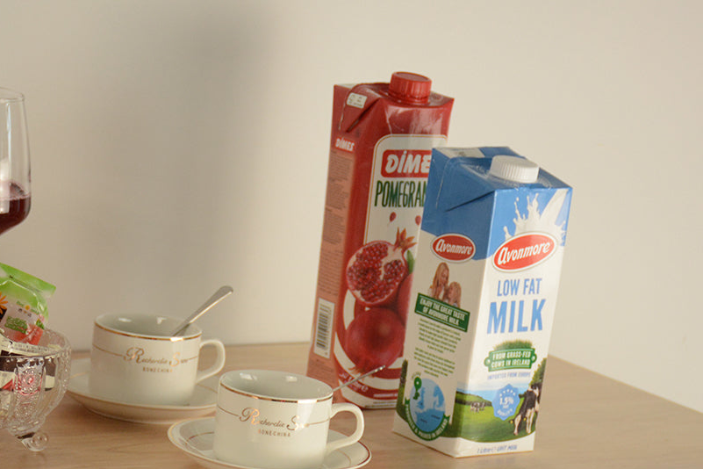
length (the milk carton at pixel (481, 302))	0.2 m
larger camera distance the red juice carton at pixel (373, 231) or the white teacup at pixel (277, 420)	The red juice carton
